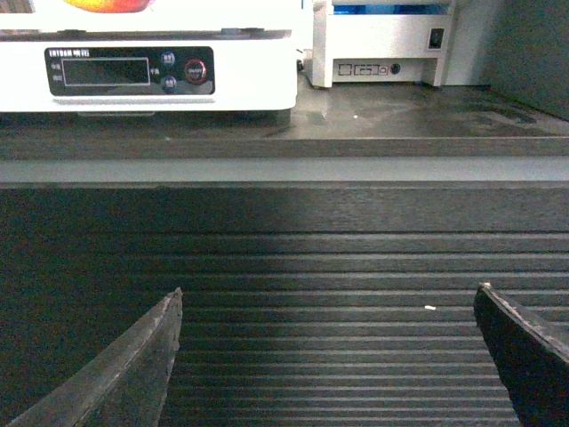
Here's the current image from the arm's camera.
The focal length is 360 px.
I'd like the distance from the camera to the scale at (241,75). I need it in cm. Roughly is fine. 28 centimetres
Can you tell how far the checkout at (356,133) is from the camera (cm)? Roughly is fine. 30 centimetres
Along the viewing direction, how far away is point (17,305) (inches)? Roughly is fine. 14 inches
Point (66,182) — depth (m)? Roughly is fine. 0.31 metres
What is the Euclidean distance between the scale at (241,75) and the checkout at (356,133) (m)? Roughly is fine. 0.10 metres
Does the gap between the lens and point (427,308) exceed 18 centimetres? Yes
